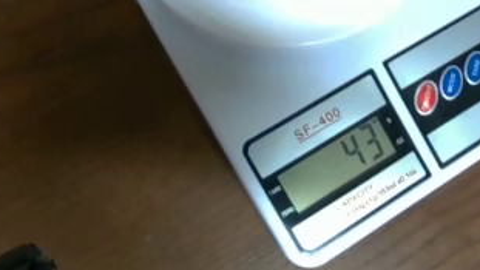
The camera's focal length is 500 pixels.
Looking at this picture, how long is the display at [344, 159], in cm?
5.1 centimeters

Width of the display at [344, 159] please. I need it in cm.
1.8 centimeters

